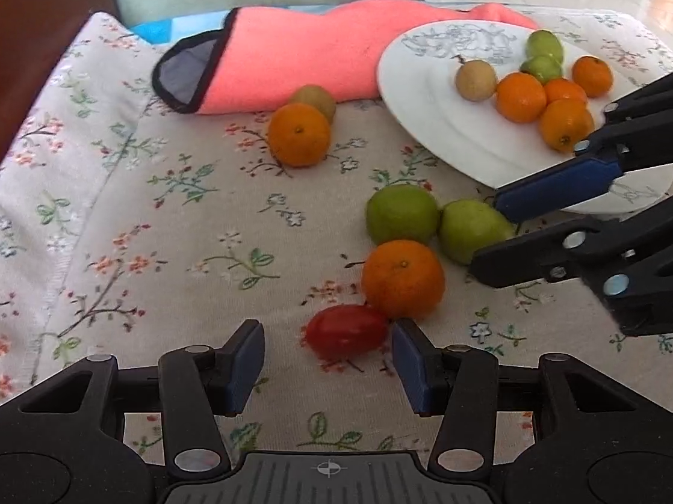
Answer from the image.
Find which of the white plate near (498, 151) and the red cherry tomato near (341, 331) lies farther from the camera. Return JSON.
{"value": "white plate"}
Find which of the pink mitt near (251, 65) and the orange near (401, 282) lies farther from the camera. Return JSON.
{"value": "pink mitt"}
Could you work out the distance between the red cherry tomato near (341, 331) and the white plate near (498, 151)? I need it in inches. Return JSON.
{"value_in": 5.5}
